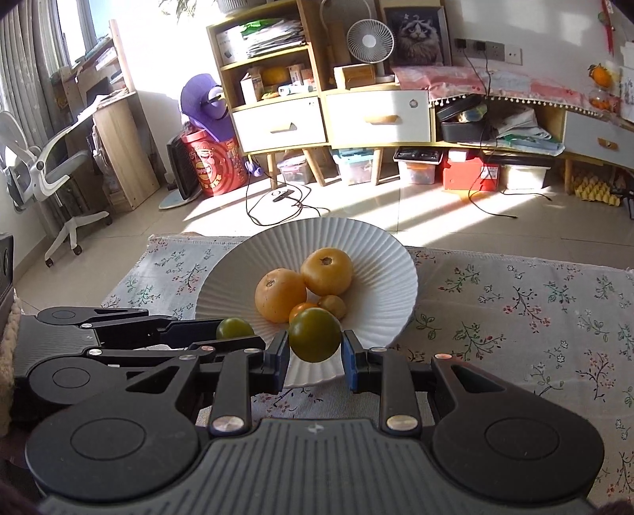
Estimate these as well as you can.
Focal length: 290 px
The range from the camera to the surface at x=92, y=266 is 117.5cm.
The range from the camera to the surface at x=88, y=178 is 145.3cm.
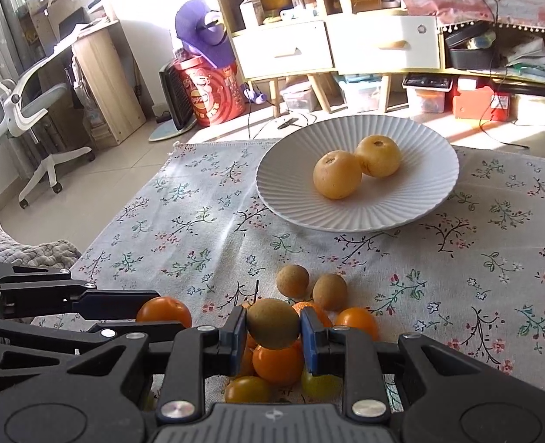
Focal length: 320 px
The range from the camera to the surface at x=98, y=286 is 31.5cm.
The range from the camera to the surface at x=486, y=230 is 25.1cm.
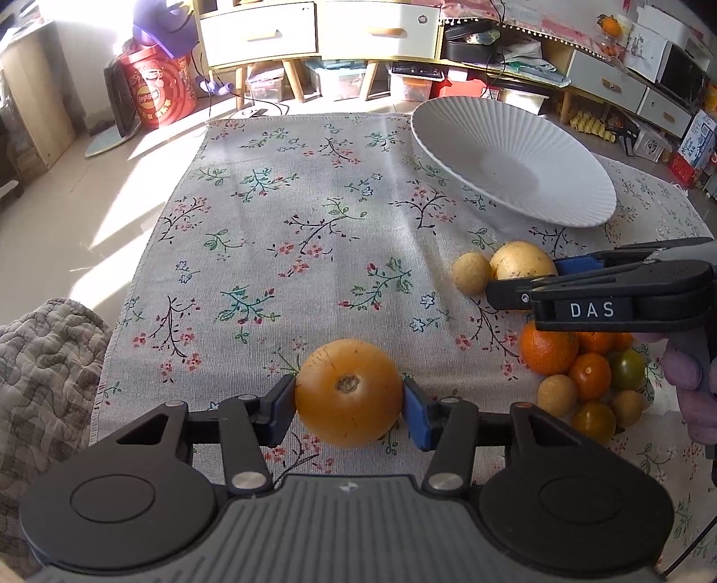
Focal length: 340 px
The range from the camera to the surface at x=289, y=459 is 15.4cm.
The range from the camera to the surface at x=422, y=95 is 100.8cm.
